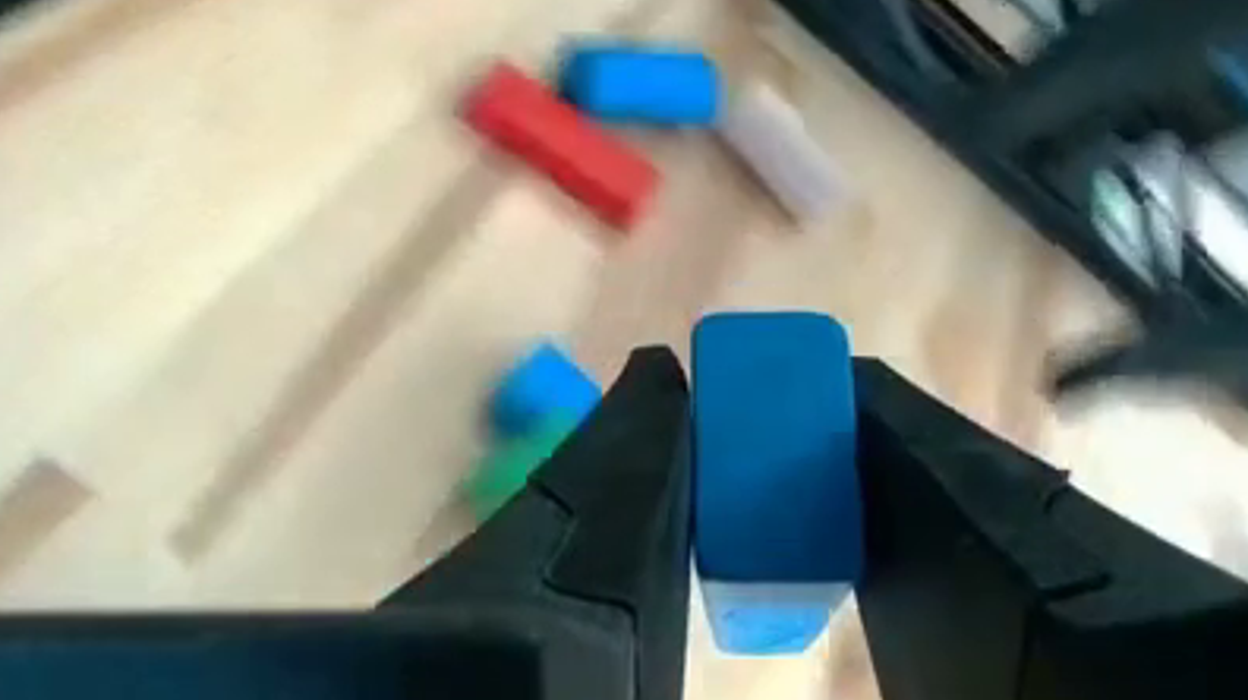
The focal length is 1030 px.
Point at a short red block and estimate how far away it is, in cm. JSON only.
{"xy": [515, 111], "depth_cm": 36.6}
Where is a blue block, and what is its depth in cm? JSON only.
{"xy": [628, 86], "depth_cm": 39.2}
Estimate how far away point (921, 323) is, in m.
0.451
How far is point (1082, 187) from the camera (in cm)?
54.2
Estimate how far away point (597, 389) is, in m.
0.322
